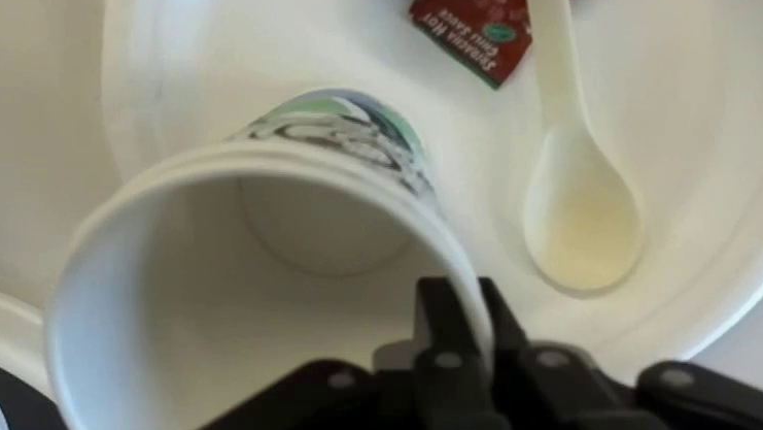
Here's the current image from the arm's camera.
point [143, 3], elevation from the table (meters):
0.015
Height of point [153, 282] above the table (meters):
0.091
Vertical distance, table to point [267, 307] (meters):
0.062
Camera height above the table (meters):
0.249
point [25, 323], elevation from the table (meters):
0.019
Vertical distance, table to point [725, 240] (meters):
0.016
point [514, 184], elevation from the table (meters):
0.000
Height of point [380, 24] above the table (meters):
0.000
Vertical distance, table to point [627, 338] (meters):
0.018
